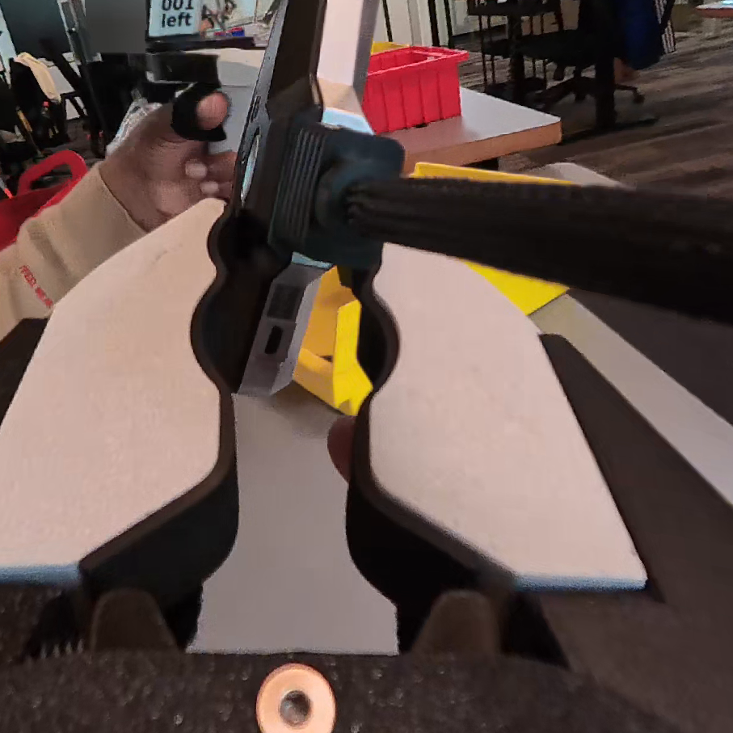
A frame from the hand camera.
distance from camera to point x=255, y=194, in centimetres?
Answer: 11.1 cm
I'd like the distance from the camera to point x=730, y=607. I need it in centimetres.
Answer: 7.0 cm
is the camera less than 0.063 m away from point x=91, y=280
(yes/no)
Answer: No
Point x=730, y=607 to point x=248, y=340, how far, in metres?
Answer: 0.085 m
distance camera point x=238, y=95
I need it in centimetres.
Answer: 32.3 cm
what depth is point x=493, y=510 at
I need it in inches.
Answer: 2.9 in
